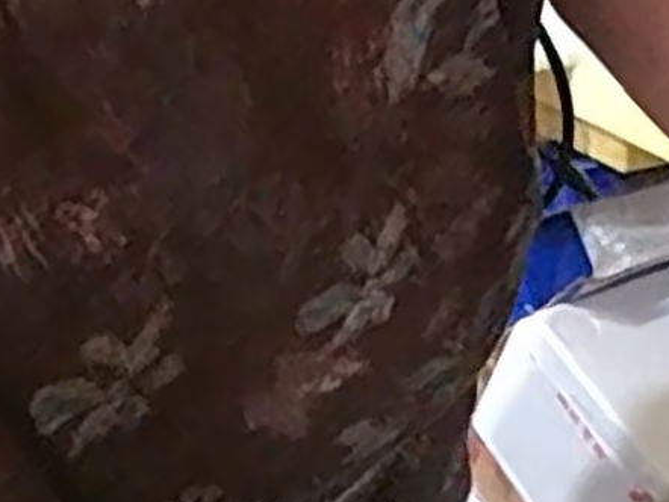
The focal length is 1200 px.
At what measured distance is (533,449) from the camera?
1023mm

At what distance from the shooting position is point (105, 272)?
0.225 metres

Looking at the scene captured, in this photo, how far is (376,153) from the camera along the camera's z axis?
0.826 ft

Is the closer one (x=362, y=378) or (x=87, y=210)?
(x=87, y=210)

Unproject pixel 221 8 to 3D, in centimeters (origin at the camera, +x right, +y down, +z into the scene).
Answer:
(-1.9, -4.1, 20.6)

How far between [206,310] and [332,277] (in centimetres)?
2.9

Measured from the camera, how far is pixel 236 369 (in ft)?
0.877

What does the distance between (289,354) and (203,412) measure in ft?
0.075

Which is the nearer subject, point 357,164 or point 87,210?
point 87,210

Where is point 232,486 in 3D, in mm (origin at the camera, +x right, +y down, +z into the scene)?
(-25, 58, 300)

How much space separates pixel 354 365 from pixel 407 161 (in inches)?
2.13

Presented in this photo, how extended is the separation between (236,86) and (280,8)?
0.016 m

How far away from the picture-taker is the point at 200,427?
0.275 metres

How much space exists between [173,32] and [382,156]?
66 millimetres

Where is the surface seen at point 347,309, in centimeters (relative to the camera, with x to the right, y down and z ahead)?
(0.3, 1.3, 27.0)

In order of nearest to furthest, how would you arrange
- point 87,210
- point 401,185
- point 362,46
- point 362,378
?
point 87,210 → point 362,46 → point 401,185 → point 362,378

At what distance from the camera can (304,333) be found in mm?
268

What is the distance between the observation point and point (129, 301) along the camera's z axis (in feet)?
0.766

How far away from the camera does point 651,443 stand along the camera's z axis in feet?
3.007

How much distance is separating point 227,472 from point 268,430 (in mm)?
16

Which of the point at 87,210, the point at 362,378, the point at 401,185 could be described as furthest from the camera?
the point at 362,378

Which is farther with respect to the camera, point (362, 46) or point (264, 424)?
point (264, 424)

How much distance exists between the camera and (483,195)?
0.288 metres
